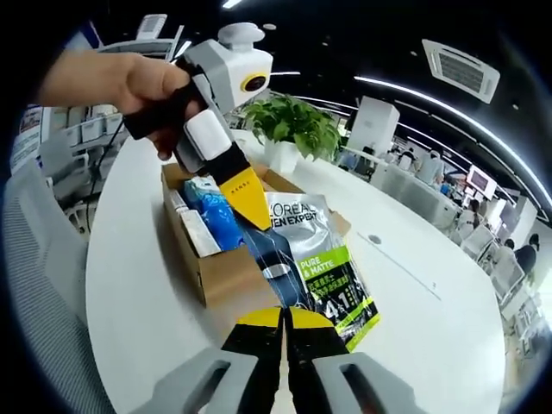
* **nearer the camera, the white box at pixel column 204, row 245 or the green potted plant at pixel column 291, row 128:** The white box.
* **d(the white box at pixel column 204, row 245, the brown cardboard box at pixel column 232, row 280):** 2.1 inches.
